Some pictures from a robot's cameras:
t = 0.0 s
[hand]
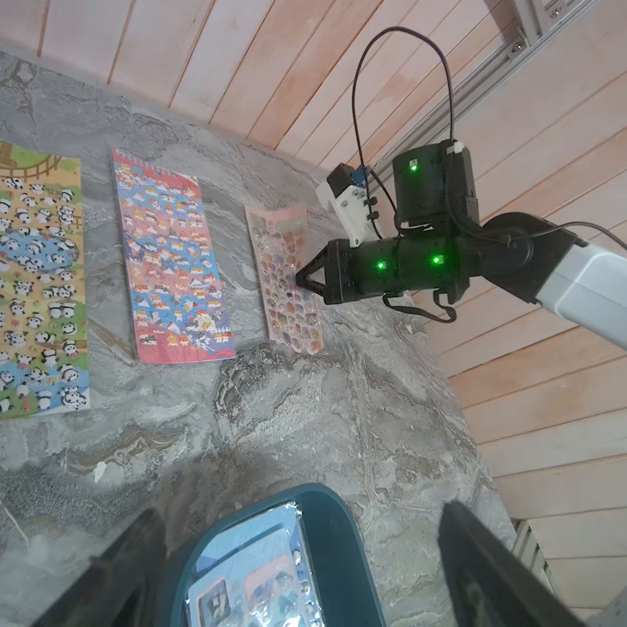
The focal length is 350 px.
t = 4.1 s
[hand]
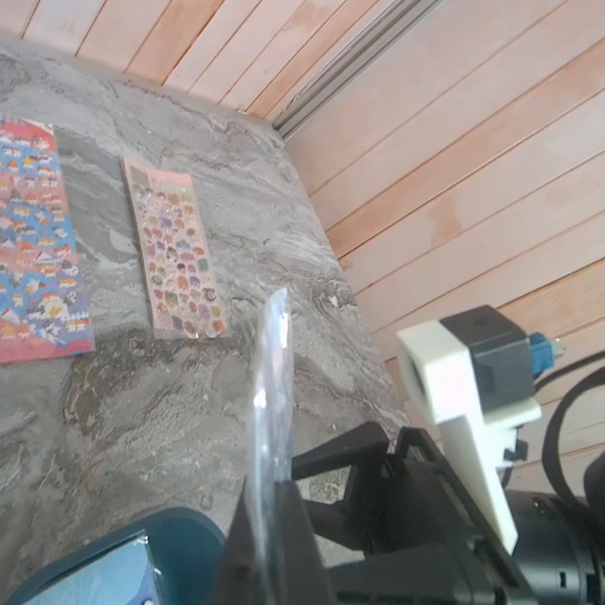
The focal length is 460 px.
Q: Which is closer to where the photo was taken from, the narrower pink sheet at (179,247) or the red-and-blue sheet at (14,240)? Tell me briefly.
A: Should be the red-and-blue sheet.
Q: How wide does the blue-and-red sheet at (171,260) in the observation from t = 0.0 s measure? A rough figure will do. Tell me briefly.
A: roughly 4 in
